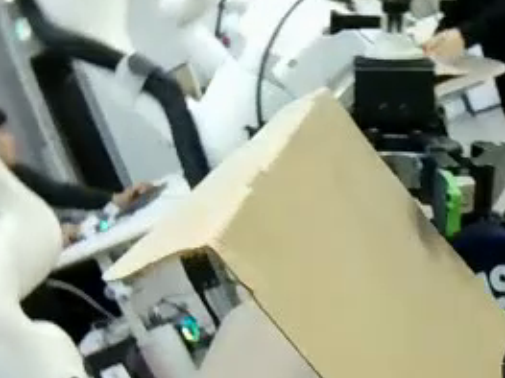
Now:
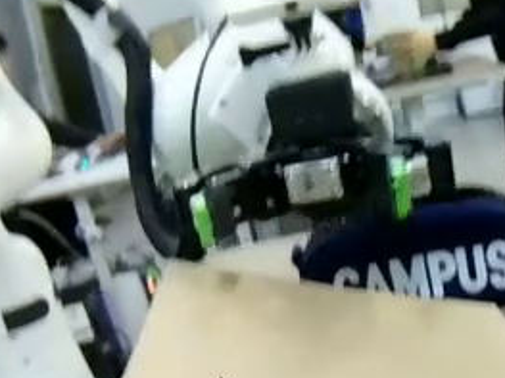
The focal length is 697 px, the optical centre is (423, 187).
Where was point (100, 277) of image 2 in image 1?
[136, 334]
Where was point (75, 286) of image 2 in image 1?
[113, 346]
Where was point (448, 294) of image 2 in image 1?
hidden
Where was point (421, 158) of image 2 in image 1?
moved
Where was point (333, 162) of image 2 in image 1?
moved
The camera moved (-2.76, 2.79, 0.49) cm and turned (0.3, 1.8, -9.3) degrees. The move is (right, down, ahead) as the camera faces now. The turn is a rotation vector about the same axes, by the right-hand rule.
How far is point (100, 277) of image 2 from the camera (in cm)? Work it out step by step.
Match in image 1: (136, 334)
Lens distortion: too large to triangulate
Depth ~ 204.4 cm
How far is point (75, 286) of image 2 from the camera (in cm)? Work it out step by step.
Match in image 1: (113, 346)
Lens distortion: too large to triangulate
Depth ~ 203.2 cm
